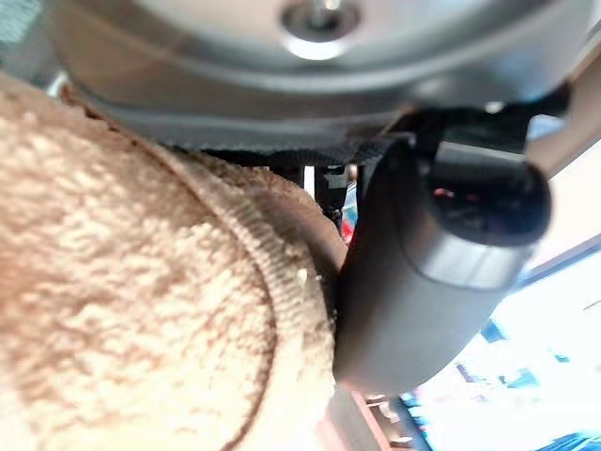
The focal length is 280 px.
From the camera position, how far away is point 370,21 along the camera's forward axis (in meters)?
0.04

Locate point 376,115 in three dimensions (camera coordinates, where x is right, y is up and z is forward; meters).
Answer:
(0.012, 0.024, 0.057)

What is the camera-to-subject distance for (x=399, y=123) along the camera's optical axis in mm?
58

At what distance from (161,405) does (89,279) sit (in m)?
0.03

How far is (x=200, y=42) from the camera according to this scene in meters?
0.04

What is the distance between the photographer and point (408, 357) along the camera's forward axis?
74 millimetres

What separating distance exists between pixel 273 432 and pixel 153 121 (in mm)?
79

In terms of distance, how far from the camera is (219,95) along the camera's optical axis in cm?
5.4

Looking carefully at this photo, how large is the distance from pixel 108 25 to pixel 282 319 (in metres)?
0.06

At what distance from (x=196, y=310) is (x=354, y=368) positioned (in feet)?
0.15

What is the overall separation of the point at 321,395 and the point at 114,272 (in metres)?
0.07

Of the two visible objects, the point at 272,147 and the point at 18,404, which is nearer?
the point at 18,404

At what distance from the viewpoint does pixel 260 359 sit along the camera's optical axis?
68mm

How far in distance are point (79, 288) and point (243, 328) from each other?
0.105ft

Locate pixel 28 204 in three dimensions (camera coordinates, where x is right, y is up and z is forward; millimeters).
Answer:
(-48, 6, 47)

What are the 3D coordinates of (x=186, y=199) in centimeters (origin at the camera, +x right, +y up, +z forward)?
(-2.8, 0.9, 6.4)

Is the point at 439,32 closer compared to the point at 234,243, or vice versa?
the point at 439,32

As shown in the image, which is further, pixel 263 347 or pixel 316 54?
pixel 263 347

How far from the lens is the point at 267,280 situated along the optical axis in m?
0.07

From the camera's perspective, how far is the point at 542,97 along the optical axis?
0.173 feet

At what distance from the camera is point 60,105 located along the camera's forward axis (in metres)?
0.05
